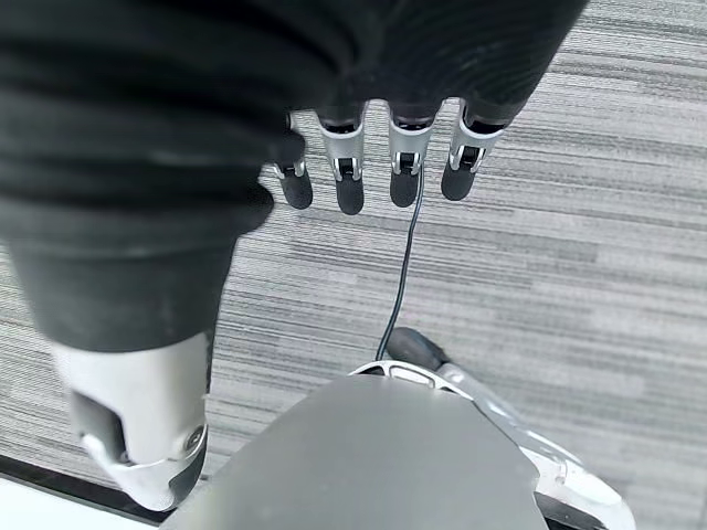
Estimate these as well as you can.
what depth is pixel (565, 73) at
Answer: 22.5 inches
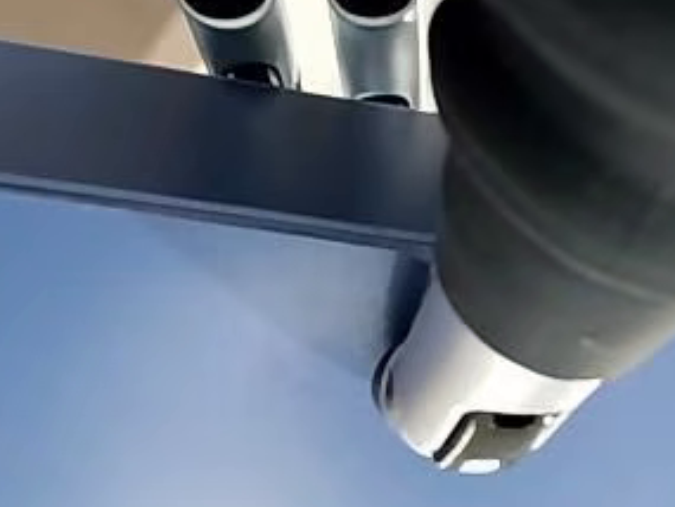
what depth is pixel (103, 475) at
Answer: 5.0 inches
